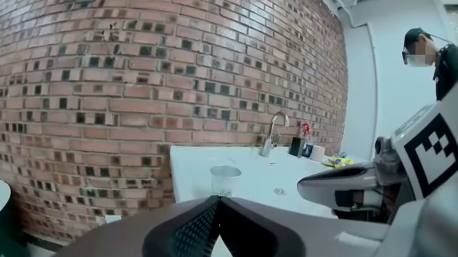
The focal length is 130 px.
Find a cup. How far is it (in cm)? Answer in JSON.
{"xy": [223, 176], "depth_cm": 28.5}
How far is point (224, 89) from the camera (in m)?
0.64
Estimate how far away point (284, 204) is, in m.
0.32
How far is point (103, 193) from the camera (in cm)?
48.6
